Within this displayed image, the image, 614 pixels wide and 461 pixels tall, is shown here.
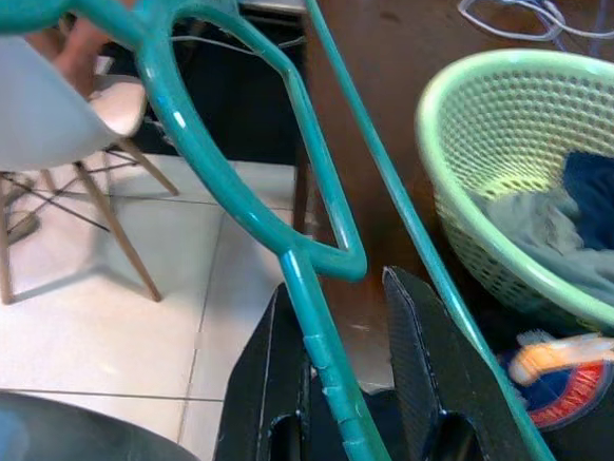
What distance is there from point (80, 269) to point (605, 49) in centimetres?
124.4

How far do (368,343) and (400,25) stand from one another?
0.482 m

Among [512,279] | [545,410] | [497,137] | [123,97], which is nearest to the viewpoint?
[545,410]

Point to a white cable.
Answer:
(550, 10)

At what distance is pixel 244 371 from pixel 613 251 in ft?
0.982

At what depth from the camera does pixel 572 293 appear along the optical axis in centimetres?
22.9

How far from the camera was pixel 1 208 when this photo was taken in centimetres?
104.5

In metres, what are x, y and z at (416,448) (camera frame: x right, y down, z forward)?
(0.018, 0.037, 0.072)

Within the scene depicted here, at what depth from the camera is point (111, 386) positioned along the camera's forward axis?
3.156ft

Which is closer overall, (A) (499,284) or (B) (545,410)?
(B) (545,410)

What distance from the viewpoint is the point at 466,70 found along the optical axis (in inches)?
14.43

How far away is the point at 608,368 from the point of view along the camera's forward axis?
0.633ft

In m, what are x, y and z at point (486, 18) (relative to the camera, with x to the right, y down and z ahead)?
(0.264, -0.312, 0.622)

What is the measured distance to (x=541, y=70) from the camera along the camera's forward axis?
38.1cm

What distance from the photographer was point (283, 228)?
0.277 feet

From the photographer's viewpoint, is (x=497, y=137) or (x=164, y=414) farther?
(x=164, y=414)

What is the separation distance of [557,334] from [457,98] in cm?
21.0

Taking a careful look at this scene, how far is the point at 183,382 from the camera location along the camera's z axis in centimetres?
97.4
